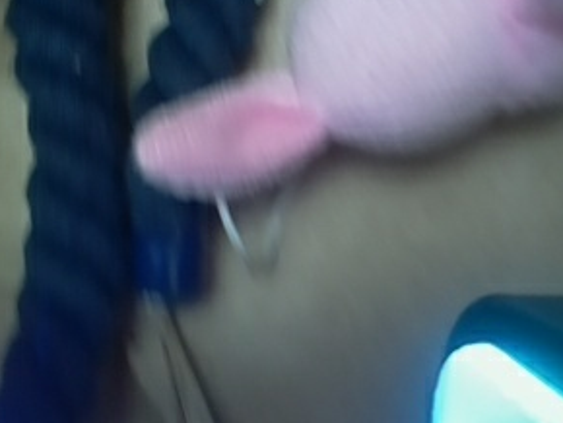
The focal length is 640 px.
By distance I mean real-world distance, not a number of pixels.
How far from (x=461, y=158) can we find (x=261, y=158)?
1.87 inches

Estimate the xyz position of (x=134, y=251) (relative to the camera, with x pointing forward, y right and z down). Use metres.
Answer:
(0.108, -0.025, 0.007)

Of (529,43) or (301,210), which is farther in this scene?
(301,210)

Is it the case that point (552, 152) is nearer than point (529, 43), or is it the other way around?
point (529, 43)

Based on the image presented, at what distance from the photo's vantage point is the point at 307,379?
5.11 inches

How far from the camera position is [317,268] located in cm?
12.9

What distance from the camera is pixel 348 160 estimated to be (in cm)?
12.9

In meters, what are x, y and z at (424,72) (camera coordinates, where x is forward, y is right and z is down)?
(0.094, 0.020, -0.020)

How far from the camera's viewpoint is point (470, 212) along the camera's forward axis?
0.130m

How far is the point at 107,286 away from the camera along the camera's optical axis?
10.5 centimetres

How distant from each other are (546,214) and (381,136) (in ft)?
0.151

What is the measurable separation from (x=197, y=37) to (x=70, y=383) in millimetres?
61

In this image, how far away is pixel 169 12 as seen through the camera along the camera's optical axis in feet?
0.366

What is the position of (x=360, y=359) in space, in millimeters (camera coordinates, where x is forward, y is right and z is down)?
(130, 15, 28)

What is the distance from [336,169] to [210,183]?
0.038 meters

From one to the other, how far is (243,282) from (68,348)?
0.039 metres

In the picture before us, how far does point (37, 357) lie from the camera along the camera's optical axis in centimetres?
10.0

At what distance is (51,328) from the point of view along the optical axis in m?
0.101

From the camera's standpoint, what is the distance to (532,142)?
129 mm
